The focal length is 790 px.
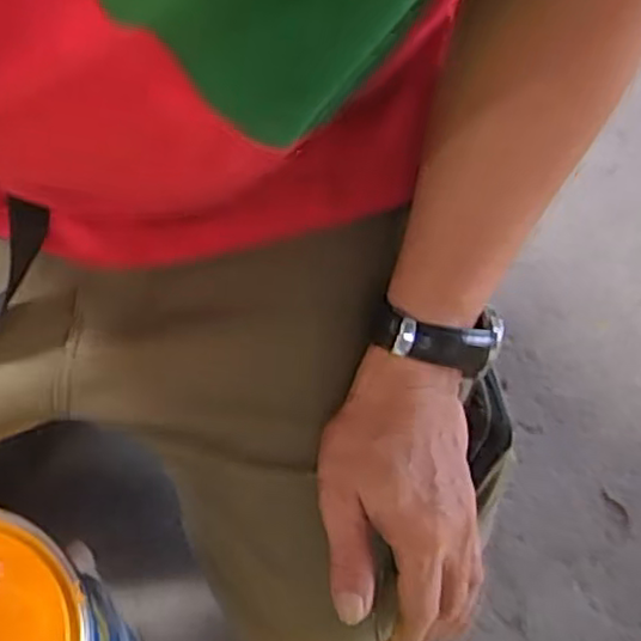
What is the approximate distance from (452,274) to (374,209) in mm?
69

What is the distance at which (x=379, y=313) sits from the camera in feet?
1.381

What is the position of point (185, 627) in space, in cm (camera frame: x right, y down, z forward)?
(-10.3, 23.6, 57.3)

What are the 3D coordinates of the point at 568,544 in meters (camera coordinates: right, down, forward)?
(0.197, 0.181, 0.626)

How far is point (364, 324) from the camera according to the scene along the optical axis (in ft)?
1.389

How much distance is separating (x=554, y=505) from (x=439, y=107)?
1.244 feet

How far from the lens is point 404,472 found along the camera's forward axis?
1.290ft

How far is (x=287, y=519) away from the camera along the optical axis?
433mm

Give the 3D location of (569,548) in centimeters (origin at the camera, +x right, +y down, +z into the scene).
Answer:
(19.8, 18.3, 62.4)

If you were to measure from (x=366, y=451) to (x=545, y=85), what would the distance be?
0.179 metres

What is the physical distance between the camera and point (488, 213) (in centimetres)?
36.5

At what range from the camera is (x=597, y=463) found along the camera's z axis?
2.157 ft

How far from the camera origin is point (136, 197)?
0.379 m

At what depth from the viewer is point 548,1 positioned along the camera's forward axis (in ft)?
1.140

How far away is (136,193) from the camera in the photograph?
1.216 ft
